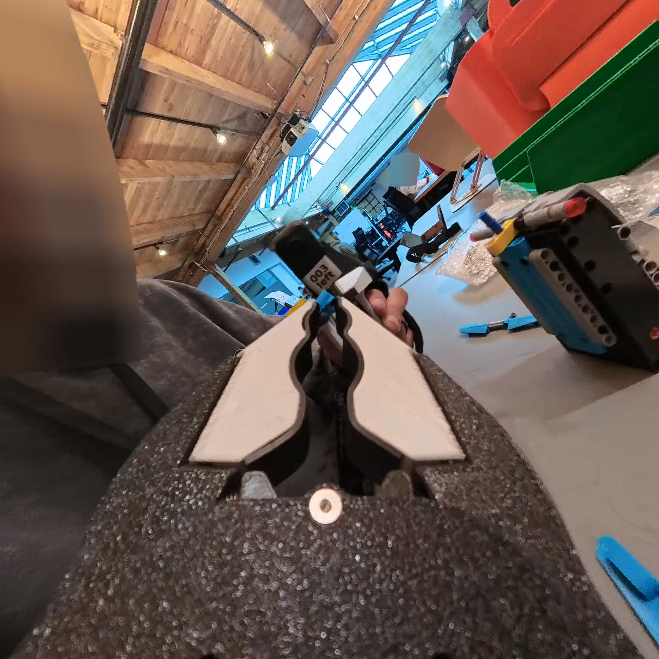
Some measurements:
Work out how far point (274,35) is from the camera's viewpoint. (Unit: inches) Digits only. 135.8
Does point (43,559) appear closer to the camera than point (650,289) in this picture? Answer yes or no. No.
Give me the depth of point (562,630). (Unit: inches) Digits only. 1.5
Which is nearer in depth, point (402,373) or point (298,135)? point (402,373)
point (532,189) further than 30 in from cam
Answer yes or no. No.
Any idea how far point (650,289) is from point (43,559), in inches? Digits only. 15.6
